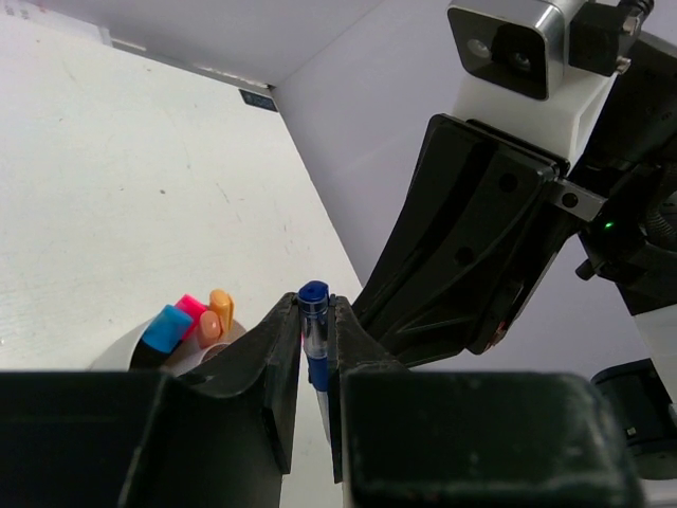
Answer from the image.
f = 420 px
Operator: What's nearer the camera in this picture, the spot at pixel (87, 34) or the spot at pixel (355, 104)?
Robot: the spot at pixel (87, 34)
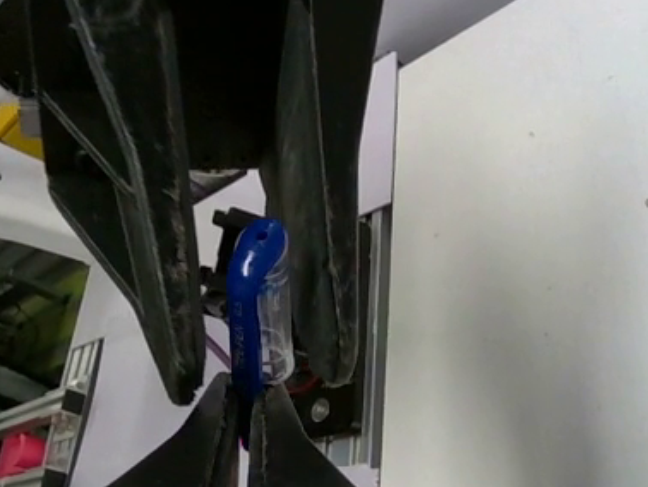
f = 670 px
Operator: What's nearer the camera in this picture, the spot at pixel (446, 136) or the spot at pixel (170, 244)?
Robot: the spot at pixel (170, 244)
